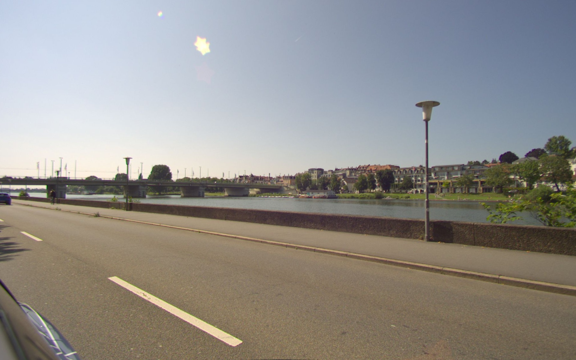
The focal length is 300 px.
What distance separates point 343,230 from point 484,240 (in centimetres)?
415

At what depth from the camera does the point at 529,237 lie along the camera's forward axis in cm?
720

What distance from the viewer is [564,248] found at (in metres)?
6.81

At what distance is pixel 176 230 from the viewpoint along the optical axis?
12.1 meters

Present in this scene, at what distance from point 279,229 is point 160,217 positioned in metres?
8.87

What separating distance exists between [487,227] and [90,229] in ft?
45.5

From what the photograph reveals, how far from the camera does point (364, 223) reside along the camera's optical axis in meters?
9.98

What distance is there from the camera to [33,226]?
12933 millimetres

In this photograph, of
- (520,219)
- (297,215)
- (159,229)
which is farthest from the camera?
(159,229)

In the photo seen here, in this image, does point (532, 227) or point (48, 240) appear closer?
point (532, 227)

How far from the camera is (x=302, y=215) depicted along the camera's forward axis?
38.3 feet

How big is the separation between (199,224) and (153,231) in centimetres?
245

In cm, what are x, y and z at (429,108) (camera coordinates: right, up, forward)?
(419, 196, 860)

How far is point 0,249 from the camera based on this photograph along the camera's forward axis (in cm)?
751

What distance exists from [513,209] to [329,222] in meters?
5.35

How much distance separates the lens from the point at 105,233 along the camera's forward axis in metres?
10.9

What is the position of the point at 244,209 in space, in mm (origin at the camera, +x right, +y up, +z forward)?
(-1863, -1439, 14360)

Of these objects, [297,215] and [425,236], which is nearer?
[425,236]

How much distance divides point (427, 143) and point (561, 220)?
3616 millimetres

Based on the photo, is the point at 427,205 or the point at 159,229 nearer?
the point at 427,205

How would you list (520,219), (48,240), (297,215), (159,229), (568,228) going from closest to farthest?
1. (568,228)
2. (520,219)
3. (48,240)
4. (297,215)
5. (159,229)

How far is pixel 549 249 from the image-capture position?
6936 millimetres

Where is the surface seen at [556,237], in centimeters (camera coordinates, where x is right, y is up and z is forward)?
(626, -130, 687)
